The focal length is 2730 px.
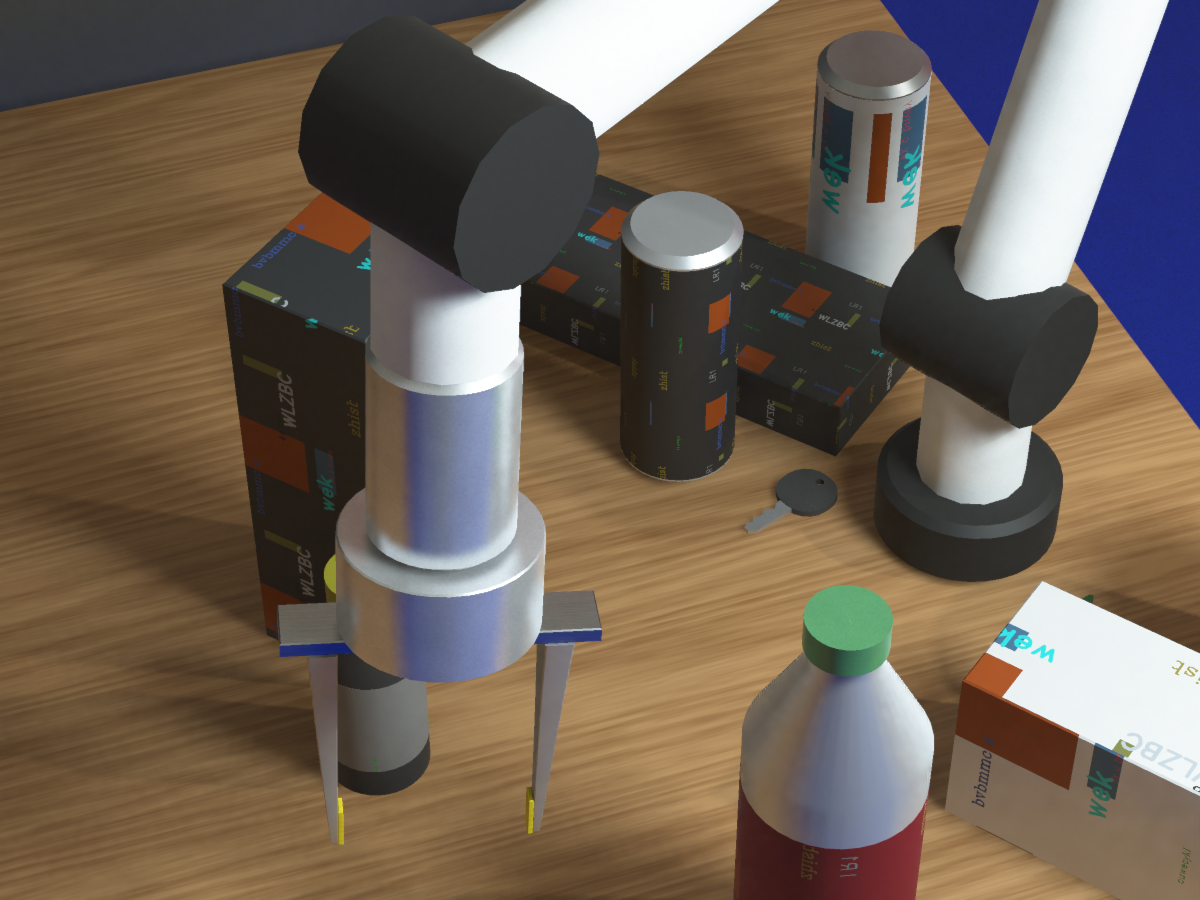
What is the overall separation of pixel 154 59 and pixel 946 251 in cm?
57.1

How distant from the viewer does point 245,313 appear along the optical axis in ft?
3.455

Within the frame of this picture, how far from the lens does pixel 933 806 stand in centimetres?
111.8

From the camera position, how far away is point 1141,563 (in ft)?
3.995

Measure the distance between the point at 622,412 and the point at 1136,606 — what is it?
246 mm

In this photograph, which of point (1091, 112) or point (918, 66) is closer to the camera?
point (1091, 112)

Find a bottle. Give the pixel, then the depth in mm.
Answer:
(834,765), 931 mm

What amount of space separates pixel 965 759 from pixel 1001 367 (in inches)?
6.35

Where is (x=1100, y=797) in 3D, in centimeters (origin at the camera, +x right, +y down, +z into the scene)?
(19.3, 13.4, 105.3)

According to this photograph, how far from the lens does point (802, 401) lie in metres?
1.257

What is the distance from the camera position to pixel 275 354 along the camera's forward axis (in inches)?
41.69

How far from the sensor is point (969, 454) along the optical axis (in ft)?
3.856

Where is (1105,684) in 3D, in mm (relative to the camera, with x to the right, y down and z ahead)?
(196, 91, 1058)

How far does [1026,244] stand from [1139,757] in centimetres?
21.8

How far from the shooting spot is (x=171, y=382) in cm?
130.7

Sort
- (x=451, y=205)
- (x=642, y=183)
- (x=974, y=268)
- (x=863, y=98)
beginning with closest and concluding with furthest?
1. (x=451, y=205)
2. (x=974, y=268)
3. (x=863, y=98)
4. (x=642, y=183)

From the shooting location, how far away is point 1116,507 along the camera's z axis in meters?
1.243

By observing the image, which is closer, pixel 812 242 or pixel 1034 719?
pixel 1034 719
